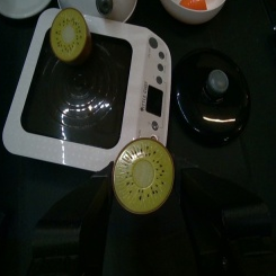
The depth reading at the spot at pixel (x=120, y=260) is 18.7 cm.
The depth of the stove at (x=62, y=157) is 17.9 cm.
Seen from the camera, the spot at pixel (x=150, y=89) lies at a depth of 20.4 cm.
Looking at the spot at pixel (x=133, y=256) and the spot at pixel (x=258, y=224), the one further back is the spot at pixel (x=133, y=256).
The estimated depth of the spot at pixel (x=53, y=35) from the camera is 18.6 cm.
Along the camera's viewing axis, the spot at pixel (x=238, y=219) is 7.1 cm out.
